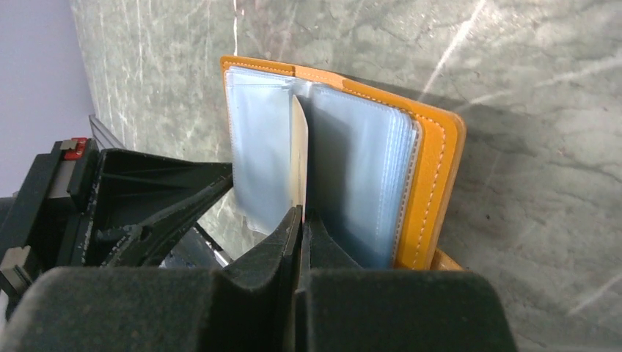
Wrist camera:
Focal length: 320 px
**Question:** Compared with the spot at (286, 138), is the spot at (543, 143) closer to the camera?
**Answer:** Yes.

**Question:** From the camera's point of view, is the spot at (75, 17) or the spot at (463, 195) farther away? Tell me briefly.
**Answer:** Farther: the spot at (75, 17)

**Question:** Say whether the spot at (567, 148) sits closer to the lens than the spot at (185, 212) does.
**Answer:** Yes.

**Question:** Where along the depth axis is the spot at (424, 254), counting from the camera? No need to be exact. Answer in a sentence.
**Answer:** It's about 11 centimeters away.

**Question:** Estimate how far the spot at (286, 138) lies from the spot at (567, 148) in the physical scene. No need to be exact. Answer in a sentence.
**Answer:** It comes to 11 centimeters.

